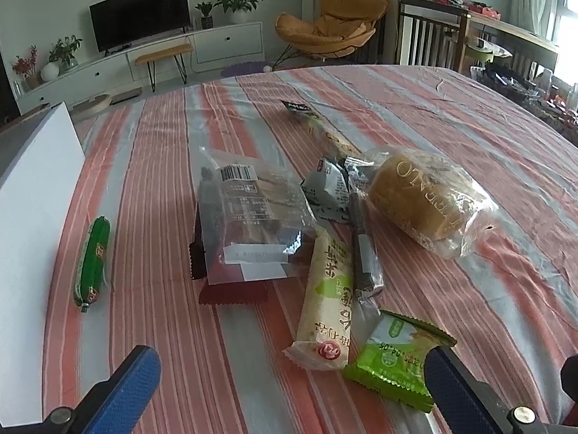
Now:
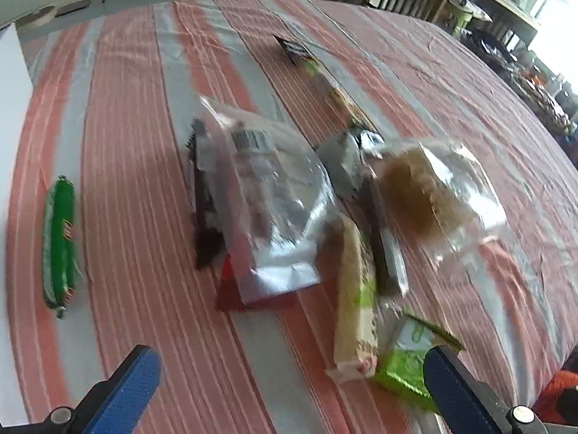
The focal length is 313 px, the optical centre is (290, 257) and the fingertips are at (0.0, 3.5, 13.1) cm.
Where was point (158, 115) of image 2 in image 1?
[181, 172]
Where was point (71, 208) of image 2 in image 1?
[106, 237]
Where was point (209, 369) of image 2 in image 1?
[192, 357]
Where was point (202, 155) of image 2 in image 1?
[204, 192]
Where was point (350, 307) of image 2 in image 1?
[313, 295]
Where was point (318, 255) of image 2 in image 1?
[290, 257]
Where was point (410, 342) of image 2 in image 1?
[387, 337]
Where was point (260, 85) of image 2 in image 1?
[267, 141]
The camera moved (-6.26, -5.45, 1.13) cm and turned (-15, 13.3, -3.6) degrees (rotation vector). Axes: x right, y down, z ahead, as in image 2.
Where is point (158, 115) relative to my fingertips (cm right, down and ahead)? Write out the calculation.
In image 1: (181, 172)
Lens distortion: too large to triangulate
Depth by eye ≈ 24.5 cm
Right of the camera ≈ -12.0 cm
Down from the camera ≈ -12.8 cm
Offset = (right, down, depth) - fingertips = (-12.0, -12.8, 24.5) - (0.0, 3.5, 13.1) = (-12.0, -16.3, 11.4) cm
Would closing now pinch that exact spot? no
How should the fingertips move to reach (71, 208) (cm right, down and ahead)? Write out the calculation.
In image 1: (106, 237)
Lens distortion: large, but it has little effect on this depth
Without the rotation = (106, 237) rotated by (15, -13.3, 3.6) degrees = (-23, 120)
Parallax in x = -23 - 71 = -94 px
Pixels from centre = -23 - 290 = -313 px
Depth = (focal length × move right - pixels from centre × move ahead) / parallax = (313 × (-6.26) - (-313) × 1.13) / (-94) = (-1959.38 - (-353.69)) / (-94) = -1605.69 / (-94) = 17.1 cm
Right of the camera ≈ -14.7 cm
Down from the camera ≈ -3.3 cm
Offset = (right, down, depth) - fingertips = (-14.7, -3.3, 17.1) - (0.0, 3.5, 13.1) = (-14.7, -6.8, 4.0) cm
Would closing now pinch that exact spot? no
